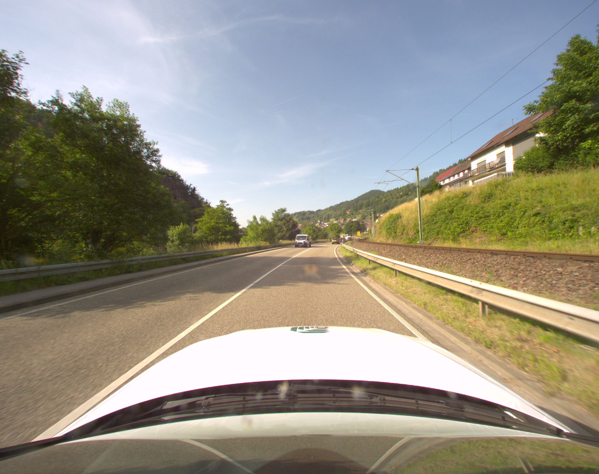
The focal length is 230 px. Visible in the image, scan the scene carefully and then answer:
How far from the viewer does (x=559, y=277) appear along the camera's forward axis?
4.99 metres

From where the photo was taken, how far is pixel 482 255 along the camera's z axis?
796cm

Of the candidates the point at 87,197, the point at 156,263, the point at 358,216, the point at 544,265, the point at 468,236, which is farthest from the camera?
the point at 358,216

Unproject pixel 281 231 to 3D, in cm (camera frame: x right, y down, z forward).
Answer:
(-416, -135, 5434)

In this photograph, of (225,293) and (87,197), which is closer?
(225,293)

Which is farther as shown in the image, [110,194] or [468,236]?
[468,236]

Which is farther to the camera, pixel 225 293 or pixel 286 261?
pixel 286 261

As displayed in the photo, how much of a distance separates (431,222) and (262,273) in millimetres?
22629

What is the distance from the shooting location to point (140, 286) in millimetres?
7417

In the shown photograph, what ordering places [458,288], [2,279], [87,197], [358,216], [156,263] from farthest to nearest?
[358,216]
[156,263]
[87,197]
[2,279]
[458,288]

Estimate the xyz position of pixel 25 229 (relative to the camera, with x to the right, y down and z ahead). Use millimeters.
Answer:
(-11278, -315, 9897)

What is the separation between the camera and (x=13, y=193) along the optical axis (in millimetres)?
8685

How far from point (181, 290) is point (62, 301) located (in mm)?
2493

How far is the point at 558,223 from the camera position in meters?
13.2

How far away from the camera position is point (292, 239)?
2184 inches

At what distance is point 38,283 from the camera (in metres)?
6.97

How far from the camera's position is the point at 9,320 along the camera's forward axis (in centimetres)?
443

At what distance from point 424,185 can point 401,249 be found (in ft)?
141

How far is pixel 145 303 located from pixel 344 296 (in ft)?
16.1

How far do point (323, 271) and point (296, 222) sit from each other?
45.1 meters

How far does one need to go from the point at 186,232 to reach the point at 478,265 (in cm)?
4678

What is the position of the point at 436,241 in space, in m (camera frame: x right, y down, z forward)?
(13.51, 0.43, 22.42)

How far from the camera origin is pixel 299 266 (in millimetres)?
12829
